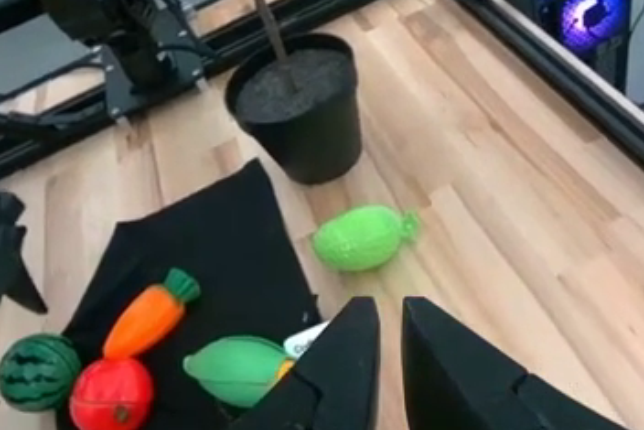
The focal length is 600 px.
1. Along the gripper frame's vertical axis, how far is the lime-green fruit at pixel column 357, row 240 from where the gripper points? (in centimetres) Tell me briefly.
Go 12 centimetres down.
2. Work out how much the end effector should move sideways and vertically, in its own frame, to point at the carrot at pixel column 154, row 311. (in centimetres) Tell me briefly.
Shift 16 centimetres to the left and 18 centimetres down.
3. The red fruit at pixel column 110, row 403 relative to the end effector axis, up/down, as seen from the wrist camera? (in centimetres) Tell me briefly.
Go 21 centimetres down.
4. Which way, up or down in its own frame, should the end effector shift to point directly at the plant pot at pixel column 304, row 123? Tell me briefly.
Move down.
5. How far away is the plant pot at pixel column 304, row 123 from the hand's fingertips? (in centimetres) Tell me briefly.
It's 39 centimetres.
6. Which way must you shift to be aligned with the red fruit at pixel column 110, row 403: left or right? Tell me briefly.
Pretty sure it's left.
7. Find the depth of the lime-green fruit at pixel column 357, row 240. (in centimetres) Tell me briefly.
Roughly 46 centimetres from the viewpoint.
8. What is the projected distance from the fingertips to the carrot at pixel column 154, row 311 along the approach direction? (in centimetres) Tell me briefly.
I'd say 33 centimetres.
